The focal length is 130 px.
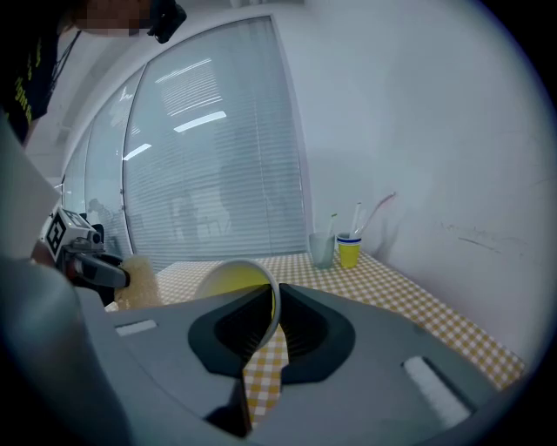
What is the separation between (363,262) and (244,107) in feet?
2.49

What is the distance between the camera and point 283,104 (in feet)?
1.46

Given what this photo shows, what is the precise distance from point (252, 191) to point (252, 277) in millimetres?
447

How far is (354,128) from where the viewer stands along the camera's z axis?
0.42 meters

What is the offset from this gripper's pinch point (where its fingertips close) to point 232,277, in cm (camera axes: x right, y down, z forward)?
(-4.1, 0.4, 1.5)

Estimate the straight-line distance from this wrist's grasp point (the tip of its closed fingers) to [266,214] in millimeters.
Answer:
439

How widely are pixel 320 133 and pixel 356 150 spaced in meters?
0.15

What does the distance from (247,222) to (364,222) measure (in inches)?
17.18

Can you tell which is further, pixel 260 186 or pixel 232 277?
pixel 260 186

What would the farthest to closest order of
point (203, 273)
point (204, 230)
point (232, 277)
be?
point (204, 230)
point (203, 273)
point (232, 277)

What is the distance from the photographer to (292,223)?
53.7 centimetres

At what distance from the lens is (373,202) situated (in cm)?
45.6

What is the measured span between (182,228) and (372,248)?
2.898 feet

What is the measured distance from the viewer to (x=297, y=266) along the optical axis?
41.2 centimetres

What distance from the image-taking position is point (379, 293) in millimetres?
229

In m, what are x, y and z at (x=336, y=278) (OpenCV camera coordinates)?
(0.152, 0.156, 0.321)

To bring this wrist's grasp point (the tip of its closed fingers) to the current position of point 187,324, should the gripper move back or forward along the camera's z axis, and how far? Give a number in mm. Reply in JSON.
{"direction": "back", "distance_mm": 62}

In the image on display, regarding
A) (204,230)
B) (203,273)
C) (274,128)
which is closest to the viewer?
(203,273)

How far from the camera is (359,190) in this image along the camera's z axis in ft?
1.50

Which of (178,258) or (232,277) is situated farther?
(178,258)

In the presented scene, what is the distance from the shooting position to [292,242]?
1.806 ft

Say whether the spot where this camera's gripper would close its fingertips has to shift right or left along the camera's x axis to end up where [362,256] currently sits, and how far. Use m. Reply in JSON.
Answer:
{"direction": "right", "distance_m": 0.298}

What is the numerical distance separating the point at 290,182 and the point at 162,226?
27.14 inches

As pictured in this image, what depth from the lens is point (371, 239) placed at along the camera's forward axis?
48.6 centimetres

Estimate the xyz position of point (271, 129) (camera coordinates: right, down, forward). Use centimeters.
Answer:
(-3.7, -37.3, 47.2)

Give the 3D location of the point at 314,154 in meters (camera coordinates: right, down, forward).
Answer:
(0.130, -0.249, 0.455)

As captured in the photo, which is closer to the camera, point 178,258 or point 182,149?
point 182,149
